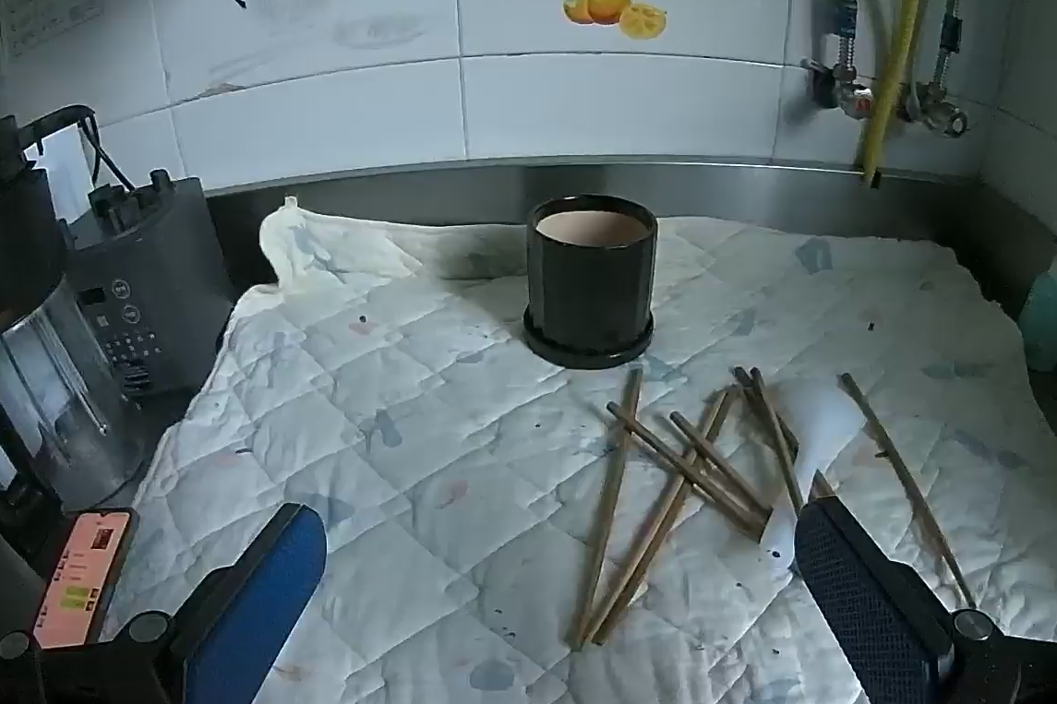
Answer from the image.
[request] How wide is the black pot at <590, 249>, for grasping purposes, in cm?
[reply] That'd be about 9.8 cm.
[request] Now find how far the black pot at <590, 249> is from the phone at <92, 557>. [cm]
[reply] Around 43.3 cm, point to point.
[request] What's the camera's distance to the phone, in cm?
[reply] Looks like 27.9 cm.
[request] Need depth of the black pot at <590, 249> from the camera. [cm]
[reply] Looks like 40.8 cm.
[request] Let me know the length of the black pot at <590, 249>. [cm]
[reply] About 15.1 cm.
